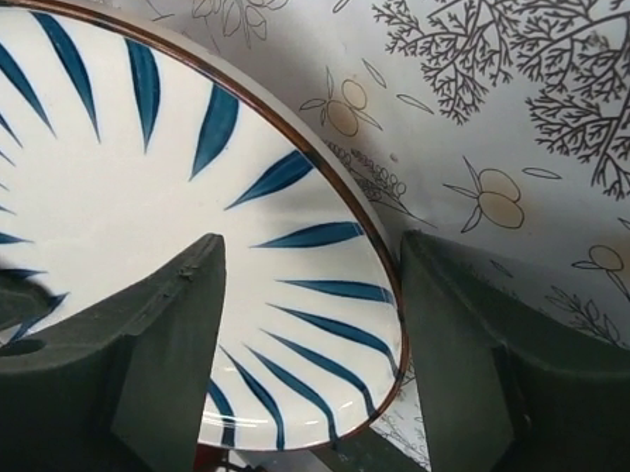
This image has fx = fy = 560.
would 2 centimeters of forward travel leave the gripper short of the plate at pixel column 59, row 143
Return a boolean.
True
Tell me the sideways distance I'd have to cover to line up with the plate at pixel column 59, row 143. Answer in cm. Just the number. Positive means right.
-8.1
